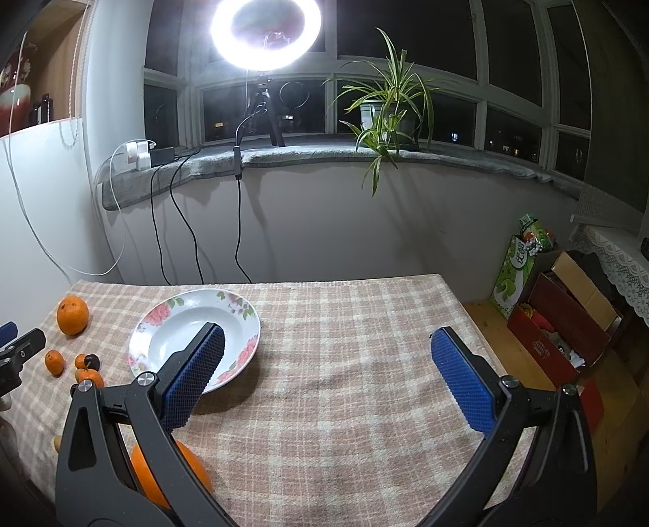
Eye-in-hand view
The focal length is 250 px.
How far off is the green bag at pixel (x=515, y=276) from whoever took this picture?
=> 58.9 cm.
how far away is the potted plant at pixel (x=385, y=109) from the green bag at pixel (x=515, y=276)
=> 59.4 cm.
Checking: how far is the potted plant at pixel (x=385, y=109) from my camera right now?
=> 40.0 cm.
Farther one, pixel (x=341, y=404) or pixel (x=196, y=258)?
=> Pixel (x=196, y=258).
